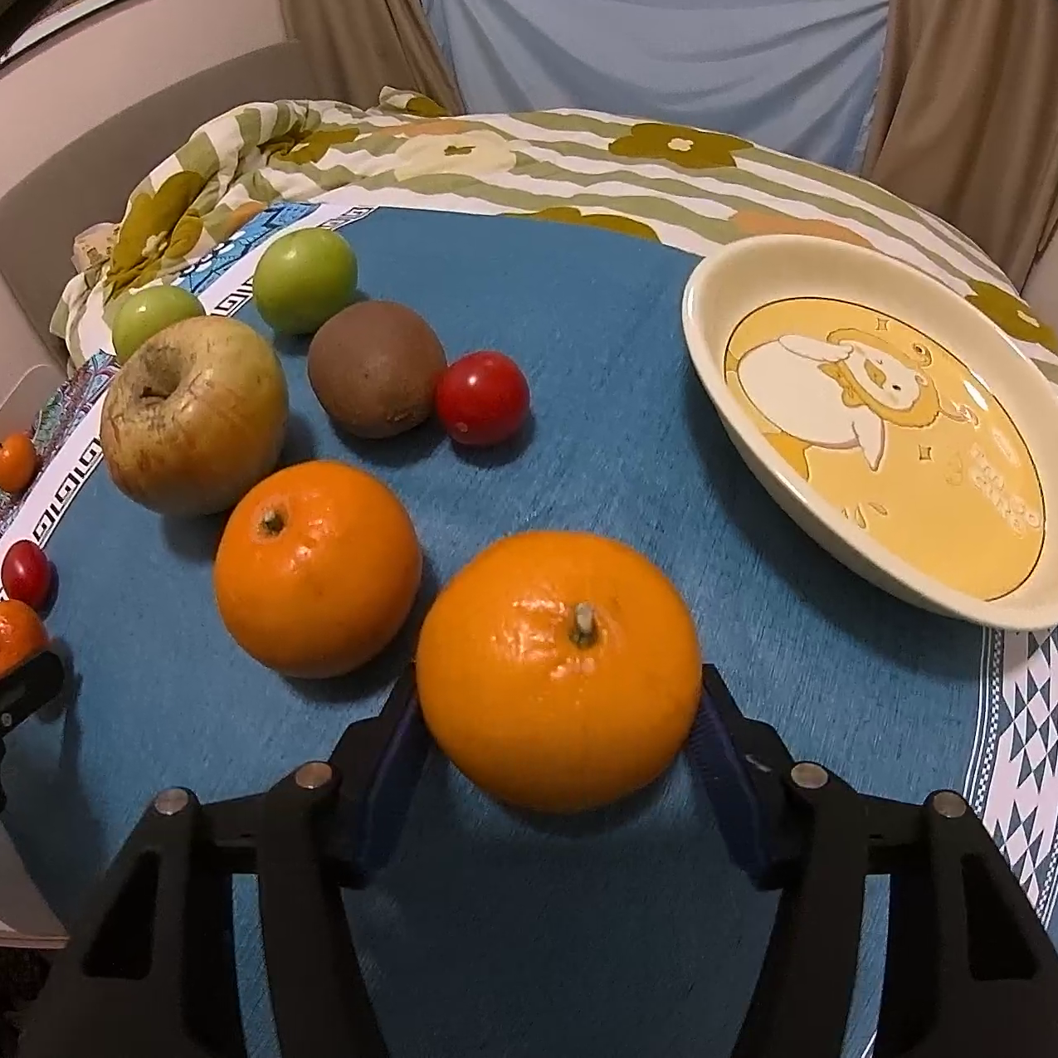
### Who's farther from the camera here, the cherry tomato at 483,397 or the flowered blanket at 407,153?
the flowered blanket

### Distance of the big apple at 192,415 relative to the cherry tomato at 483,397 (millimetres)?
91mm

### Tell me the width of the cherry tomato at 483,397 in the real world. In millimetres, please.
30mm

### The kiwi at 377,368 or the big apple at 192,415: which one is nearer the camera?
the big apple

